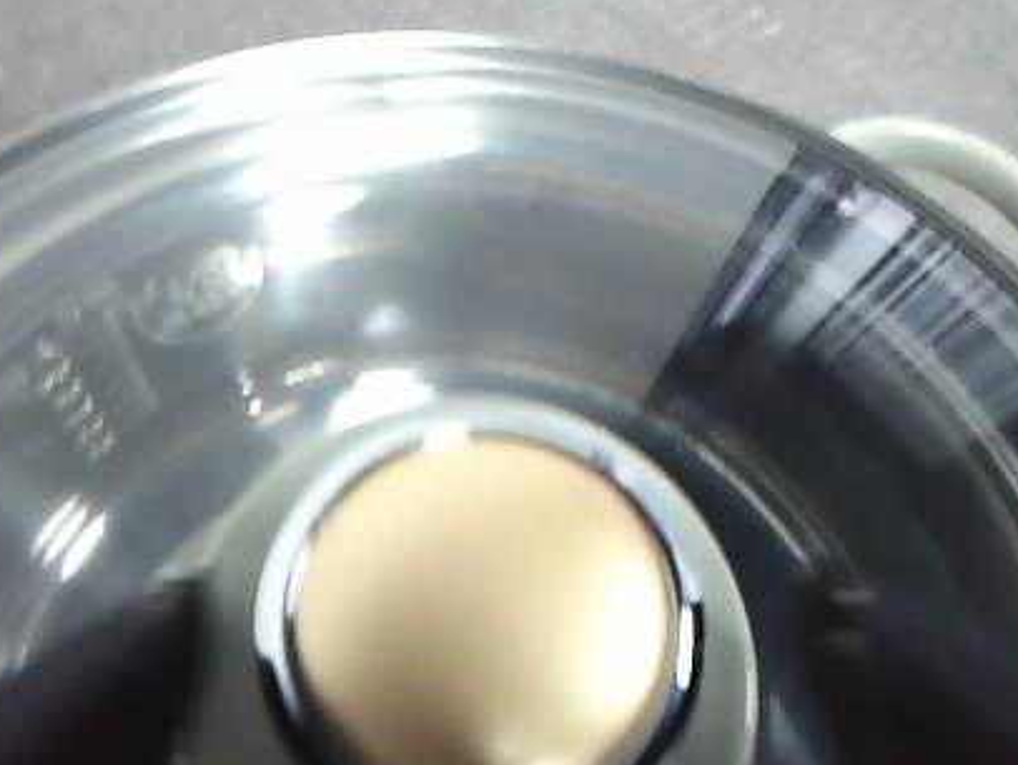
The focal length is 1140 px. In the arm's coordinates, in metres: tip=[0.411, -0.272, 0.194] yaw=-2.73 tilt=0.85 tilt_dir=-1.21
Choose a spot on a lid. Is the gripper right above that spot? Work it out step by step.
Lid: pixel (324, 319)
Where the gripper would land: (502, 602)
Gap right in the image ≈ -0.029 m
Gap up in the image ≈ 0.071 m
Image right, in the arm's axes = (cos(yaw), sin(yaw)) = (cos(-2.73), sin(-2.73)) = (-0.916, -0.400)
Image up, in the arm's axes = (-sin(yaw), cos(yaw)) = (0.400, -0.916)
Move = gap right × image right + gap up × image up = -0.029 × (-0.916, -0.400) + 0.071 × (0.400, -0.916) = (0.055, -0.053) m
New position = tip + move = (0.411, -0.272) + (0.055, -0.053) = (0.466, -0.325) m
Length of the move = √(0.055² + (-0.053)²) = 0.076 m
Lined up (within 0.02 m)? 0.076 ≥ 0.02, so no
